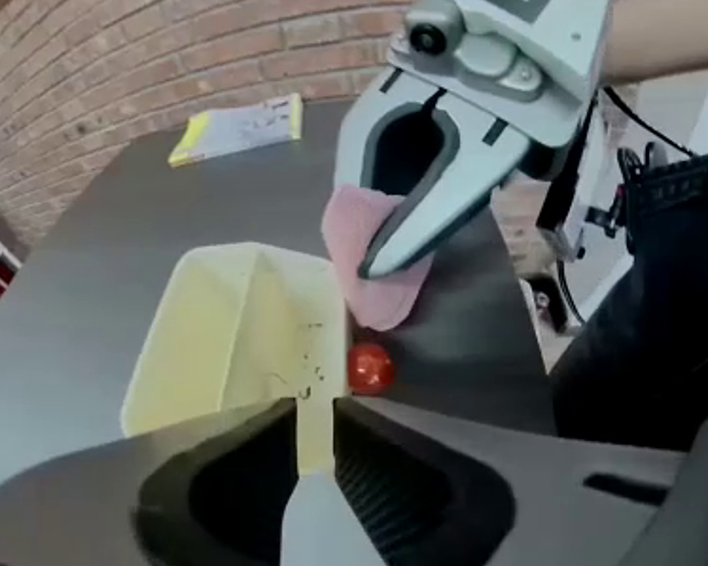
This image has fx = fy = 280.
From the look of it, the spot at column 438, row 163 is 12.9 cm from the camera.
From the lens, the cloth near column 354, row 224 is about 13.3 cm away.
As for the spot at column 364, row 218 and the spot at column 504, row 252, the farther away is the spot at column 504, row 252.
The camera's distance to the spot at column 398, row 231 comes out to 13.8 cm.
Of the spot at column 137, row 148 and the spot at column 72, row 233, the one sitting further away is the spot at column 137, row 148.
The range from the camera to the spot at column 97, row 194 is 45.4 cm.
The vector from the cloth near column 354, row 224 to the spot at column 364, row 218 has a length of 0.5 cm.
